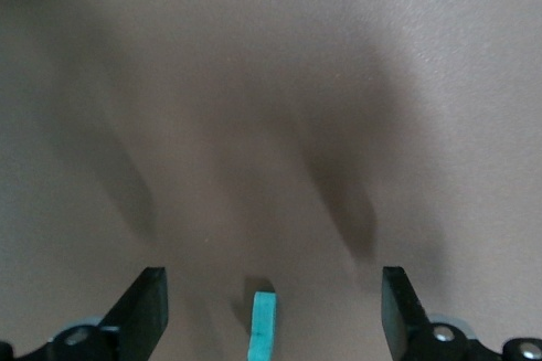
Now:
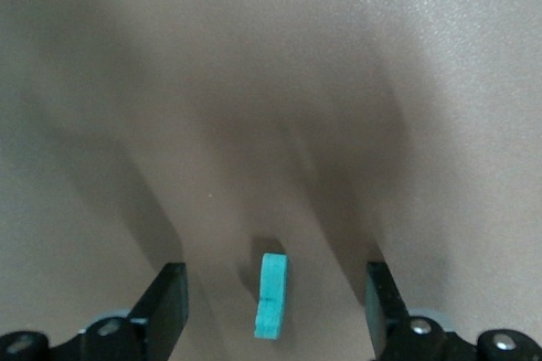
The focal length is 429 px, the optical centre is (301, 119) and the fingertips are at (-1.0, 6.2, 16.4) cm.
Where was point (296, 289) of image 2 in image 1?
[285, 323]
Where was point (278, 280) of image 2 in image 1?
[268, 317]
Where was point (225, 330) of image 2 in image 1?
out of view
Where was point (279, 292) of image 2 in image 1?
[269, 328]
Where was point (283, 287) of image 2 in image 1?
[272, 324]
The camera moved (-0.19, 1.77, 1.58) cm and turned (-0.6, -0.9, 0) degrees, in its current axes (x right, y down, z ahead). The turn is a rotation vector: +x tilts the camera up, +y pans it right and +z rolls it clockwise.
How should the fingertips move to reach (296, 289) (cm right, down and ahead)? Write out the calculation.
Match in image 1: (285, 323)
Lens distortion: small
With the camera's turn undone = (285, 323) rotated by (0.6, 0.9, 0) degrees = (292, 317)
Parallax in y = 317 - 289 = 28 px
Pixels from centre = 317 - 119 = 198 px
Depth = (focal length * move down - pixels from centre * move ahead) / parallax = (429 * 1.77 - 198 * 1.58) / 28 = (759.33 - 312.84) / 28 = 446.49 / 28 = 15.9 cm
Right of the camera = (x - centre x) * depth / focal length = (296 - 301) * 15.9 / 429 = -0.2 cm
Down from the camera = (y - centre y) * depth / focal length = (289 - 119) * 15.9 / 429 = 6.3 cm
Offset = (right, down, depth) - fingertips = (-0.2, 6.3, 15.9) - (-1.0, 6.2, 16.4) = (0.8, 0.1, -0.5) cm
Between the fingers? yes
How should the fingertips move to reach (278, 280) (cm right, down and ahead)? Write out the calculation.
Match in image 1: (268, 317)
Lens distortion: small
With the camera's turn undone = (268, 317) rotated by (0.6, 0.9, 0) degrees = (275, 311)
Parallax in y = 311 - 280 = 31 px
Pixels from centre = 311 - 119 = 192 px
Depth = (focal length * move down - pixels from centre * move ahead) / parallax = (429 * 1.77 - 192 * 1.58) / 31 = (759.33 - 303.36) / 31 = 455.97 / 31 = 14.7 cm
Right of the camera = (x - centre x) * depth / focal length = (278 - 301) * 14.7 / 429 = -0.8 cm
Down from the camera = (y - centre y) * depth / focal length = (280 - 119) * 14.7 / 429 = 5.5 cm
Offset = (right, down, depth) - fingertips = (-0.8, 5.5, 14.7) - (-1.0, 6.2, 16.4) = (0.2, -0.7, -1.7) cm
Between the fingers? yes
